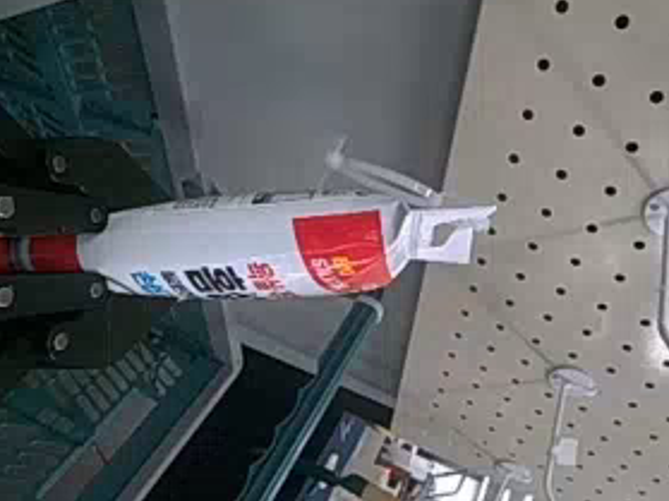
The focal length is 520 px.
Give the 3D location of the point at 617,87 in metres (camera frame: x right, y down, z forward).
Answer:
(0.142, -0.082, 0.247)

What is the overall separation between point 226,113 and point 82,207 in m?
0.351

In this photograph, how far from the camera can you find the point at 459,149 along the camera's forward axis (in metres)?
0.315

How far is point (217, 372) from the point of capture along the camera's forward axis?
416 millimetres

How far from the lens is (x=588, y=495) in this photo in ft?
1.570

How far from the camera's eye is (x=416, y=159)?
1.236ft

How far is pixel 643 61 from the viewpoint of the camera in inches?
9.20

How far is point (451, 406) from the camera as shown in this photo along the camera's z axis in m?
0.489

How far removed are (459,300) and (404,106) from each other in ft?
0.498

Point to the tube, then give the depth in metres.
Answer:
[243,245], 0.106 metres

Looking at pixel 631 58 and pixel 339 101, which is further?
pixel 339 101

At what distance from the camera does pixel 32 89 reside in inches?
12.25

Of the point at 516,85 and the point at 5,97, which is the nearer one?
the point at 516,85

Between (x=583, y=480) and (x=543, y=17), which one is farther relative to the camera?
(x=583, y=480)

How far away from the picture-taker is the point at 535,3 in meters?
0.244

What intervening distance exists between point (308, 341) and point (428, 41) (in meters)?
0.390

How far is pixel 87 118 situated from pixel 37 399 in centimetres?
20.2

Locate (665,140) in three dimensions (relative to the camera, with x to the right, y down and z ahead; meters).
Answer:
(0.169, -0.057, 0.249)
